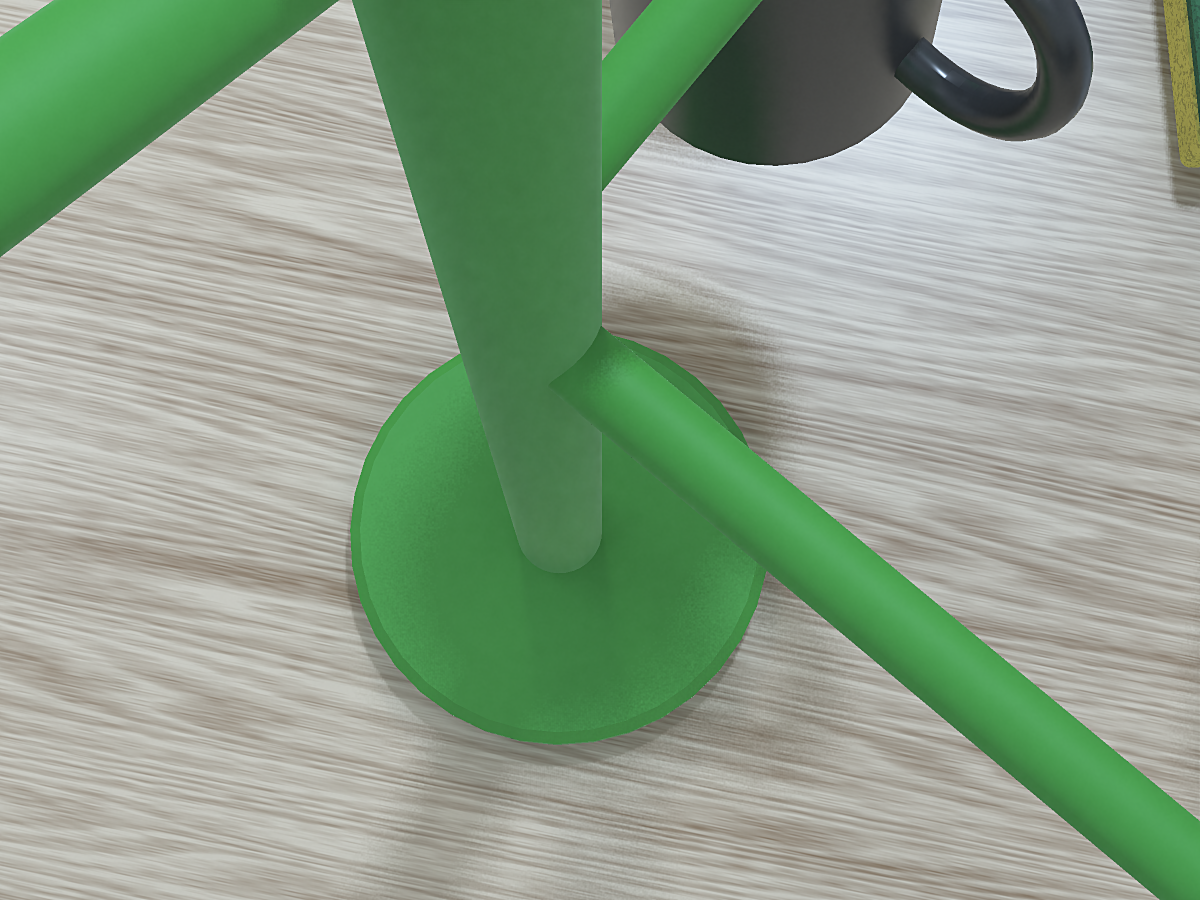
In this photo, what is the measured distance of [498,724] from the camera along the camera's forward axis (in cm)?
54.7

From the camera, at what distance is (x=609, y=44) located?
59.4 cm

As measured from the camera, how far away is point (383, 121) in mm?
590

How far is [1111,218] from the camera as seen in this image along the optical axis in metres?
0.58

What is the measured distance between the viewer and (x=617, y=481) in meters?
0.56

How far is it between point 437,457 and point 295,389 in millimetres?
48

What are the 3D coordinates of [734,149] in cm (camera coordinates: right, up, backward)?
(2.8, 6.4, -43.8)

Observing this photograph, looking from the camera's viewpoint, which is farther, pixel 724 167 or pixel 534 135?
pixel 724 167

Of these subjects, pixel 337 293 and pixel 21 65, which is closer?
pixel 21 65

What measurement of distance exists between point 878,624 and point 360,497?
10.97 inches

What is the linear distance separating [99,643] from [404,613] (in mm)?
86

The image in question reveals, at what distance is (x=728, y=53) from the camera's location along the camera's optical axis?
391 mm

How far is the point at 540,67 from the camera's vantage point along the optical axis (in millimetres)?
184

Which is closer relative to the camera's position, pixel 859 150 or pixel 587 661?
pixel 587 661

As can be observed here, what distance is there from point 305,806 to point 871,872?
15.3 cm

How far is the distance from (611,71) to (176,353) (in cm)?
33.6

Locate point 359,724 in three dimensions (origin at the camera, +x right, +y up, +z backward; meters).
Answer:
(-0.065, -0.074, -0.561)

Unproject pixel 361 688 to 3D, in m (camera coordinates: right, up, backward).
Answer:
(-0.065, -0.065, -0.562)

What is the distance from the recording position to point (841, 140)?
1.436 ft

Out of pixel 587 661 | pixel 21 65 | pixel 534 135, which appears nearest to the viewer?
pixel 21 65

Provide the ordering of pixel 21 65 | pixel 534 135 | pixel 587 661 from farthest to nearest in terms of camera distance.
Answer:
1. pixel 587 661
2. pixel 534 135
3. pixel 21 65

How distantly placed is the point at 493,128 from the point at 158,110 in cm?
6.1

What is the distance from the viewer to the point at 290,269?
583mm
